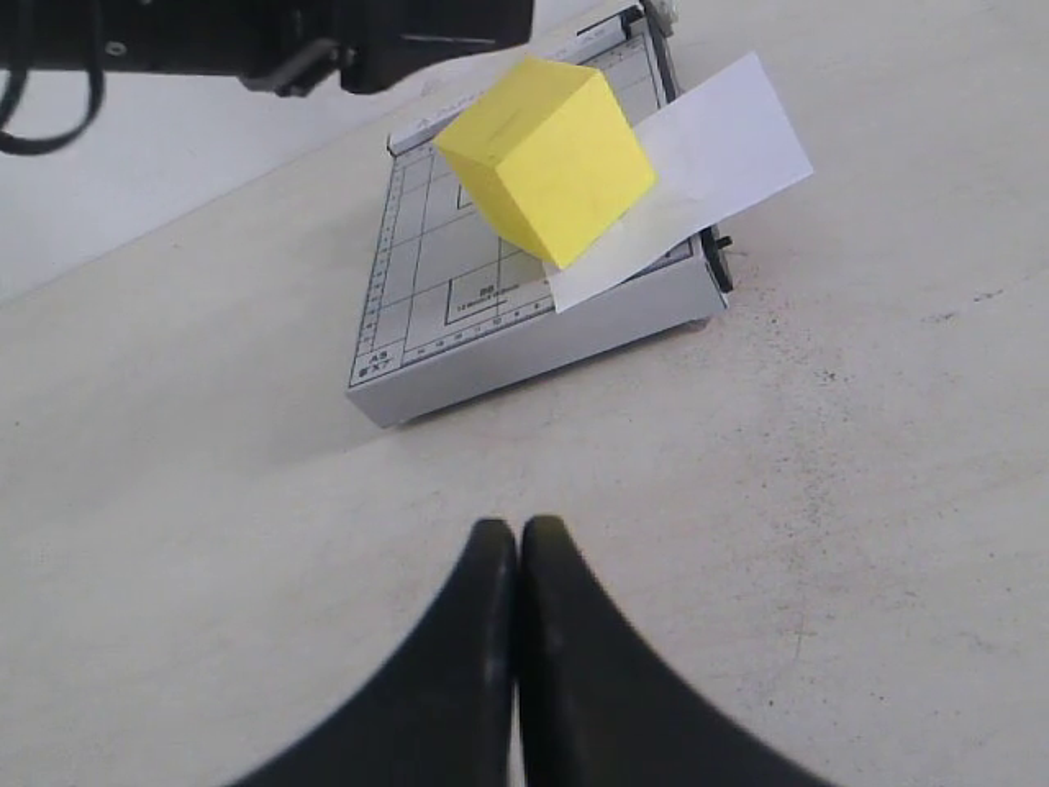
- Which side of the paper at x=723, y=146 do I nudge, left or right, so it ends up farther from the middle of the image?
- left
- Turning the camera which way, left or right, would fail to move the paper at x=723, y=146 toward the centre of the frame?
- left
